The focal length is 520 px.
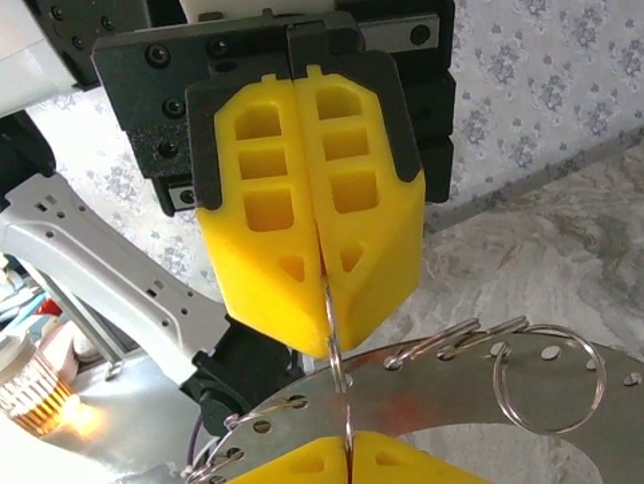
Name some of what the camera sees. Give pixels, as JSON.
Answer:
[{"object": "keyring", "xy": [550, 431]}]

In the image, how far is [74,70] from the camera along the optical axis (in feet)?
0.867

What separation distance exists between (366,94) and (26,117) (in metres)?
0.378

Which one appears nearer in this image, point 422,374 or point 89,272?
point 422,374

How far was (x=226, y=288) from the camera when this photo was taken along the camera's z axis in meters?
0.119

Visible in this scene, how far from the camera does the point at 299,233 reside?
10.9 cm

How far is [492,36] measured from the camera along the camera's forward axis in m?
0.667

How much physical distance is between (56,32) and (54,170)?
0.661 ft

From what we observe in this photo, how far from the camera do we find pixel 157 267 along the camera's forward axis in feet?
1.442

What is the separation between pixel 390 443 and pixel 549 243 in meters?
0.578

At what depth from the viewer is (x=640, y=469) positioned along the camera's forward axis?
0.139 meters

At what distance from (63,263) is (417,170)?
1.213 feet

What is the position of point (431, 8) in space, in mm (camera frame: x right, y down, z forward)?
(32, -69, 155)

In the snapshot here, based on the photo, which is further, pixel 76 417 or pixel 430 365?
pixel 76 417

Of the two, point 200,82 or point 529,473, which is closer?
point 200,82

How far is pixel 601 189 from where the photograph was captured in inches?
25.43

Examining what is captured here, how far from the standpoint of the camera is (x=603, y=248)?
558 millimetres

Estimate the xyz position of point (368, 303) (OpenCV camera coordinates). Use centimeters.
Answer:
(1.0, 1.3, 10.8)
